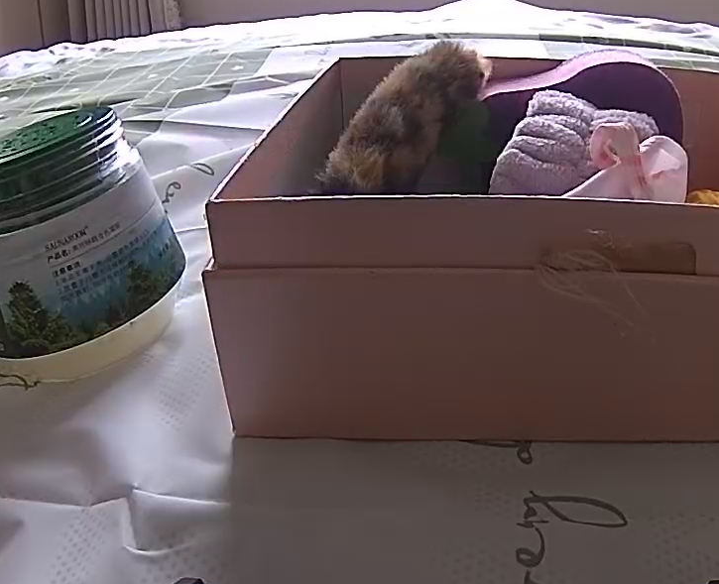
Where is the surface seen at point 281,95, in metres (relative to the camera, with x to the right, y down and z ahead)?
(-0.067, -0.163, 0.598)

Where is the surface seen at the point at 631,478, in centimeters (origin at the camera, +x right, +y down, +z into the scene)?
(6.7, 4.5, 17.0)

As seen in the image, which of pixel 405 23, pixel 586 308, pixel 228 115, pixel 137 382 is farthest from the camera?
pixel 405 23

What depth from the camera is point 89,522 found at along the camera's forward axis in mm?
174

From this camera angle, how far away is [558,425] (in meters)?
0.181

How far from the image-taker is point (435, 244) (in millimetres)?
161

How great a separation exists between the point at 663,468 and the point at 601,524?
0.090ft

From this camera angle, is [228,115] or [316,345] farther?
[228,115]

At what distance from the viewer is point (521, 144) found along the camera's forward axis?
0.849 ft

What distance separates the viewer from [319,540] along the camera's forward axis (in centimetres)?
16.1

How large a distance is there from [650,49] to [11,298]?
77.3 centimetres

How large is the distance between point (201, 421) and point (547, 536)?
103 mm

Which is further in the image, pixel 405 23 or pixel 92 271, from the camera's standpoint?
pixel 405 23

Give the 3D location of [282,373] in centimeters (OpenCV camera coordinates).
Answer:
(-1.9, 2.0, 18.4)

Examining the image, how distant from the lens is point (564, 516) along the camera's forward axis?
16.1cm

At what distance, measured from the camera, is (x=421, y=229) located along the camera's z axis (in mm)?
160

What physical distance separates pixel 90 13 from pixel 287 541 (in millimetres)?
2301

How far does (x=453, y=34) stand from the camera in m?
0.850

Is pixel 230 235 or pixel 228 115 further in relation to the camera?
pixel 228 115

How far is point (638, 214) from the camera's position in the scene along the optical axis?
0.153 meters

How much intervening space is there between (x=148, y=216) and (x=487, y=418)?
0.141 m

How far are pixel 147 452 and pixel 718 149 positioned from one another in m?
0.290

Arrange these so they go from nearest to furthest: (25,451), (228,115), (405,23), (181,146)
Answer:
(25,451)
(181,146)
(228,115)
(405,23)
